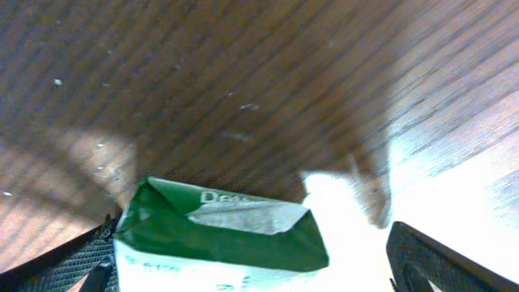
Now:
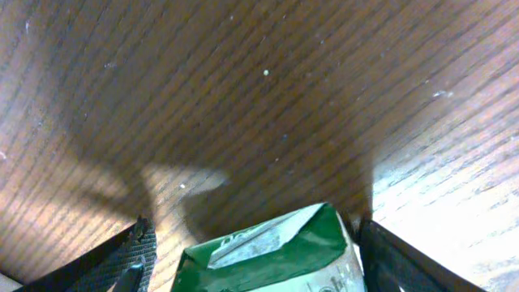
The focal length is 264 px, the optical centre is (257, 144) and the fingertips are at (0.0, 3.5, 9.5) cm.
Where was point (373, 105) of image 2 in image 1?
[182, 116]
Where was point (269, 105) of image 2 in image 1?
[74, 113]
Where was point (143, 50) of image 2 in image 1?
out of view
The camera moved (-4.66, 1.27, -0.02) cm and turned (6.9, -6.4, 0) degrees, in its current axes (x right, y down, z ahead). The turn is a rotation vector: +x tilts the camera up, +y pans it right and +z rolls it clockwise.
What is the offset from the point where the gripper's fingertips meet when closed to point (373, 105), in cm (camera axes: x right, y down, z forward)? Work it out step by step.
Same point in image 1: (182, 116)
Lens distortion: small
Without the rotation = (182, 116) rotated by (-6.9, 6.4, 0) degrees = (213, 148)
Parallax in x = 213 - 373 = -160 px
Pixels from centre = 213 - 257 = -44 px
Depth = (focal length * move right - pixels from centre * move ahead) / parallax = (264 * (-4.66) - (-44) * (-0.02)) / (-160) = (-1230.24 - 0.88) / (-160) = -1231.12 / (-160) = 7.7 cm
Right of the camera = (x - centre x) * depth / focal length = (373 - 257) * 7.7 / 264 = 3.4 cm
Down from the camera = (y - centre y) * depth / focal length = (105 - 144) * 7.7 / 264 = -1.1 cm
Offset = (right, down, depth) - fingertips = (3.4, -1.1, 7.7) - (0.0, 3.5, 9.5) = (3.4, -4.6, -1.8) cm
If I closed now, would that point be between the fingertips? no
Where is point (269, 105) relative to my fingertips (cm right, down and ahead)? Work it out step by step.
Same point in image 1: (74, 113)
Lens distortion: small
Without the rotation = (74, 113) rotated by (-6.9, 6.4, 0) degrees = (116, 146)
Parallax in x = 116 - 269 = -153 px
Pixels from centre = 116 - 257 = -141 px
Depth = (focal length * move right - pixels from centre * move ahead) / parallax = (264 * (-4.66) - (-141) * (-0.02)) / (-153) = (-1230.24 - 2.82) / (-153) = -1233.06 / (-153) = 8.1 cm
Right of the camera = (x - centre x) * depth / focal length = (269 - 257) * 8.1 / 264 = 0.4 cm
Down from the camera = (y - centre y) * depth / focal length = (105 - 144) * 8.1 / 264 = -1.2 cm
Offset = (right, down, depth) - fingertips = (0.4, -1.2, 8.1) - (0.0, 3.5, 9.5) = (0.4, -4.7, -1.4) cm
If I closed now, would that point be between the fingertips? no
